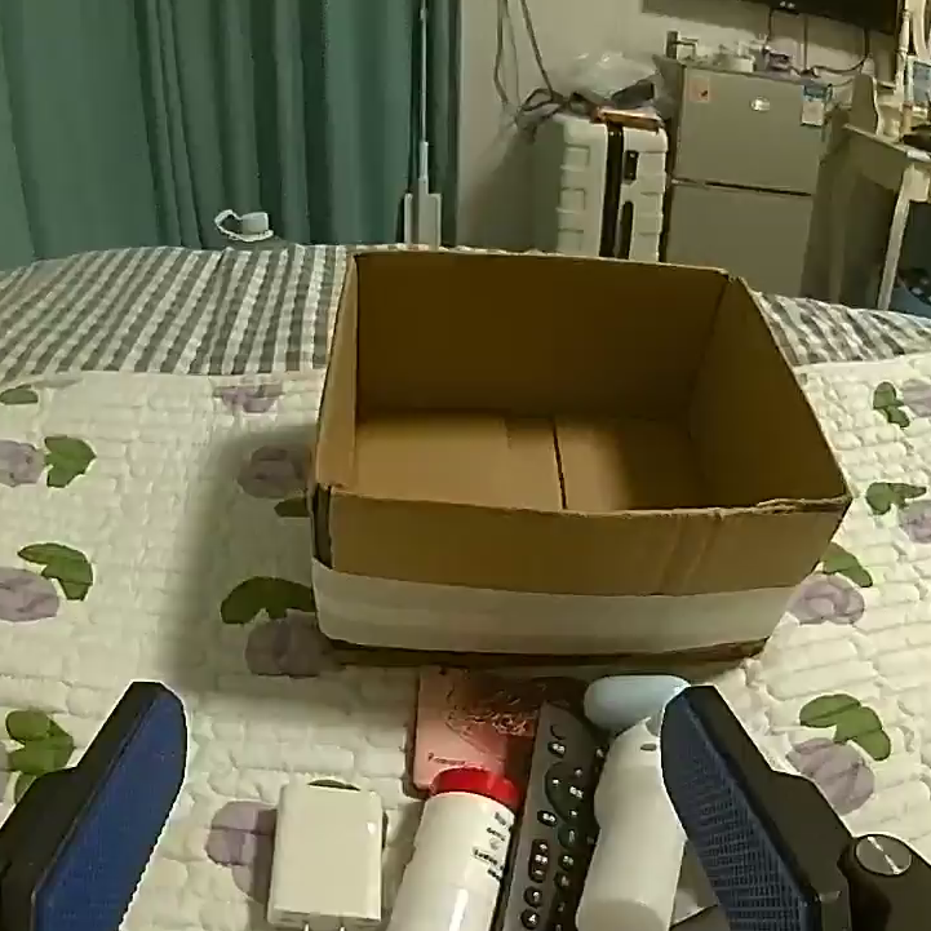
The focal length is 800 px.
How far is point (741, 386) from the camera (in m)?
0.40
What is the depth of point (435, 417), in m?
0.48
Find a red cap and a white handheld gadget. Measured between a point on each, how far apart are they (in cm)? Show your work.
Red cap: pixel (477, 783), depth ≈ 28.0 cm
White handheld gadget: pixel (632, 833), depth ≈ 25.3 cm
Offset across the image ≈ 5.4 cm
Depth offset = 28.0 - 25.3 = 2.7 cm
Straight-line distance = sqrt(offset across the image^2 + depth offset^2) = sqrt(5.4^2 + 2.7^2) = 6.0 cm
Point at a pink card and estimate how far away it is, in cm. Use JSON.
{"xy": [477, 717], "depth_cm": 33.2}
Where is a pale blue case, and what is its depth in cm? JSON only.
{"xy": [632, 700], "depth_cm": 31.4}
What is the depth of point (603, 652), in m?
0.34
